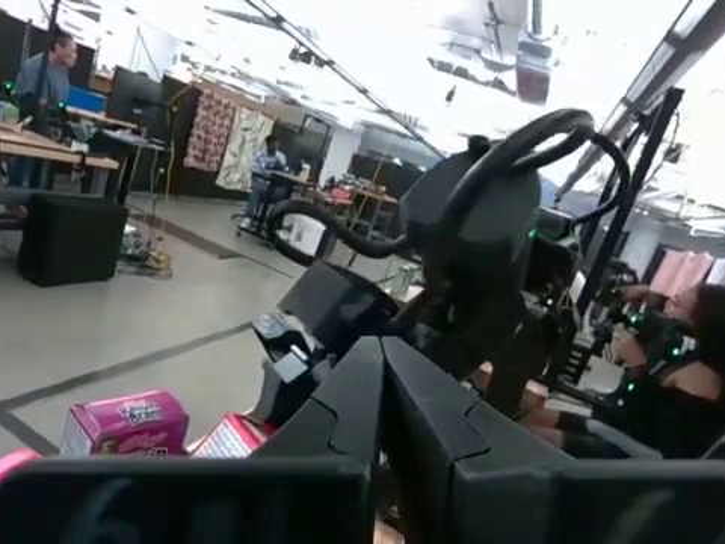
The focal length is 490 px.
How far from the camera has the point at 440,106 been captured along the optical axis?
17.585 ft

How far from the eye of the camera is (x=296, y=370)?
0.281 m

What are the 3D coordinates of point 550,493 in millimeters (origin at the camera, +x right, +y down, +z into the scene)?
(15, 18, 40)

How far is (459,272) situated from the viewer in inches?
9.55

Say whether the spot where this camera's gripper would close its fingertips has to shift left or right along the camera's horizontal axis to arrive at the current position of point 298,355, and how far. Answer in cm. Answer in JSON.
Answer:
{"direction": "left", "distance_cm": 4.4}

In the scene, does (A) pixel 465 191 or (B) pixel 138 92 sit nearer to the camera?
(A) pixel 465 191

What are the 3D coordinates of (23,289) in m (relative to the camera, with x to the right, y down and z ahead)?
(-2.119, 0.109, 2.940)

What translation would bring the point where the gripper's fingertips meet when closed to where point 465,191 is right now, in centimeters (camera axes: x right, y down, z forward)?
(4.4, -5.8, 12.6)

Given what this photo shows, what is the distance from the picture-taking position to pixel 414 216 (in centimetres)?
23.8

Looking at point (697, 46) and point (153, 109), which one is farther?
point (153, 109)

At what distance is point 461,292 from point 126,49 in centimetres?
553.1

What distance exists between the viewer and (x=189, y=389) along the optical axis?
254.0cm

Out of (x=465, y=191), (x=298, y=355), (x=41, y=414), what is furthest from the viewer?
(x=41, y=414)

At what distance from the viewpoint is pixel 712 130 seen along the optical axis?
4453mm

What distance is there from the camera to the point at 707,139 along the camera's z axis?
4507 millimetres

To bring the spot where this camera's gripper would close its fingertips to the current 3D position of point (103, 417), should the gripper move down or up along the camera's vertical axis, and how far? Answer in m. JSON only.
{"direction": "down", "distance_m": 0.077}

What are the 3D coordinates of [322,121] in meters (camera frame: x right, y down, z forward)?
(-0.462, -1.723, 5.618)

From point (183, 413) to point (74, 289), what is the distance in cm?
336.1

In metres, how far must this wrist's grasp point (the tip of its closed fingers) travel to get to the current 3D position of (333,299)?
0.129

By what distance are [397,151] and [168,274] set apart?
9.318 ft

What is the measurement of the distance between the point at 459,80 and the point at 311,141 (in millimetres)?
1751

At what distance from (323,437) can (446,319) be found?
215mm

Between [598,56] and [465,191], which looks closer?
[465,191]

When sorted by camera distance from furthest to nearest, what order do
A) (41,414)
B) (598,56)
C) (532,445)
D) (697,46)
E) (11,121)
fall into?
(598,56), (11,121), (697,46), (41,414), (532,445)

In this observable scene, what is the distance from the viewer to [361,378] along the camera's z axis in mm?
83

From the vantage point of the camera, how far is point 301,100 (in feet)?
18.061

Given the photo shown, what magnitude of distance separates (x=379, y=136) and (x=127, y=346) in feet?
12.244
